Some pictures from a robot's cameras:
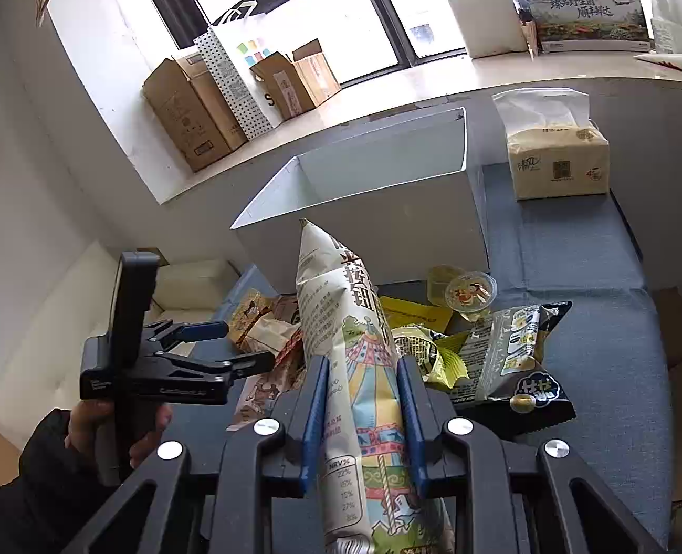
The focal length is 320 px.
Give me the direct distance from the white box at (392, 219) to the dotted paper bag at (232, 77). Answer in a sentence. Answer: The dotted paper bag at (232, 77) lies at a distance from the white box at (392, 219) of about 81.3 centimetres.
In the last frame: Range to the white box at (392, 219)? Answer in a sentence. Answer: From where the picture was taken, the white box at (392, 219) is about 30.1 centimetres away.
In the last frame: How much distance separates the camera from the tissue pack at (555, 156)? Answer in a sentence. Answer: The tissue pack at (555, 156) has a depth from the camera of 30.1 centimetres.
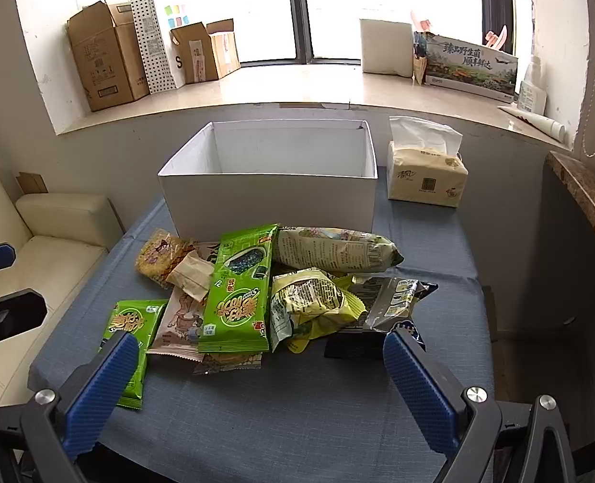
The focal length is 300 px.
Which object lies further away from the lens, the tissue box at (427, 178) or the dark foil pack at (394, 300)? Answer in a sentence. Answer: Seen from the camera, of the tissue box at (427, 178) and the dark foil pack at (394, 300) the further one is the tissue box.
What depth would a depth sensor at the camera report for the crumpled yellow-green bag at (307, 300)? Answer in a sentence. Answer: The camera depth at the crumpled yellow-green bag at (307, 300) is 26.9 centimetres.
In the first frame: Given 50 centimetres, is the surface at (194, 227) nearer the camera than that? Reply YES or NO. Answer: NO
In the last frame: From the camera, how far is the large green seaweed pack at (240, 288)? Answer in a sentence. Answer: The estimated depth of the large green seaweed pack at (240, 288) from the camera is 29.5 centimetres.
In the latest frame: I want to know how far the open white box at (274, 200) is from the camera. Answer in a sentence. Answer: The range from the camera to the open white box at (274, 200) is 37.1 centimetres.
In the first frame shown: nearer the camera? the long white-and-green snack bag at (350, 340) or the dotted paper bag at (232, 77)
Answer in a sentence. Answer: For the long white-and-green snack bag at (350, 340) versus the dotted paper bag at (232, 77), closer to the camera is the long white-and-green snack bag.
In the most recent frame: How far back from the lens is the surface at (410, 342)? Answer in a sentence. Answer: The surface at (410, 342) lies at roughly 9.8 centimetres from the camera.
